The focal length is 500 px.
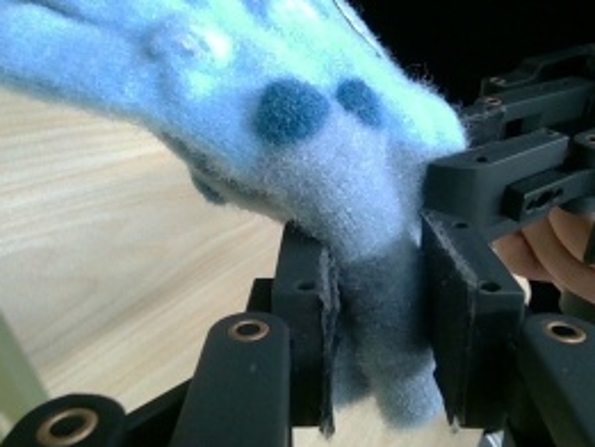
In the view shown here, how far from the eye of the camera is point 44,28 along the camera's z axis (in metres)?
0.083

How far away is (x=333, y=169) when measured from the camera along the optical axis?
0.261 ft

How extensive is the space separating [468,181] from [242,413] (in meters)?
0.073

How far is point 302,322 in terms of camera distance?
0.067 meters

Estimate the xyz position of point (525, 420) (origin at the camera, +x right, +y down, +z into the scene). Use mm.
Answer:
(28, 24, 59)

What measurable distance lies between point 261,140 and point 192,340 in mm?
191

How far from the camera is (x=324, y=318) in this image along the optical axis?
0.069 meters

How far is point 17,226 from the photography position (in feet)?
0.729

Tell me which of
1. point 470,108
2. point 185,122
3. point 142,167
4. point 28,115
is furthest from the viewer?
point 142,167

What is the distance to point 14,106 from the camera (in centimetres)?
25.0

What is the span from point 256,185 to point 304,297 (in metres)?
0.024

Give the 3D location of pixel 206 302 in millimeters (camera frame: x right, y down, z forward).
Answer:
(-48, 42, 266)

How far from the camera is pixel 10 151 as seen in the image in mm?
237

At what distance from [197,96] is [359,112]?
0.091 feet

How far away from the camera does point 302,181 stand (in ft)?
0.260

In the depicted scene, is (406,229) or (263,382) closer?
(263,382)

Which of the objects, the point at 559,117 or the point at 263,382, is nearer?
the point at 263,382

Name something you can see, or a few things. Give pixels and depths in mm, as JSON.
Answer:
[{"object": "glove", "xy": [249, 119], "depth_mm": 80}]
